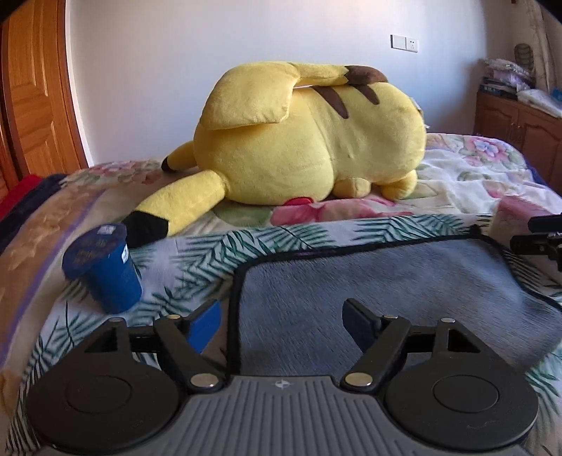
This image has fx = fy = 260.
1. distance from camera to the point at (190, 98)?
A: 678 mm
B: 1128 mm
B: 1128 mm
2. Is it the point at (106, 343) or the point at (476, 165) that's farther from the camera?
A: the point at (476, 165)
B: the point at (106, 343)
A: the point at (476, 165)
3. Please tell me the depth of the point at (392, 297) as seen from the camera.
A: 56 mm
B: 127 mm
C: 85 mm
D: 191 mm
D: 191 mm
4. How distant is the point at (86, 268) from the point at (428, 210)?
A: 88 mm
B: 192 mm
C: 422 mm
C: 422 mm
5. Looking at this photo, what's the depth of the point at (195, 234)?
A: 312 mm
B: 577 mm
A: 312 mm
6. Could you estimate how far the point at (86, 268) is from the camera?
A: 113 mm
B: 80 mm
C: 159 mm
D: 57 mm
C: 159 mm
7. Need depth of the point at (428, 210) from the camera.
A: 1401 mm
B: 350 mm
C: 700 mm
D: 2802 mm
B: 350 mm
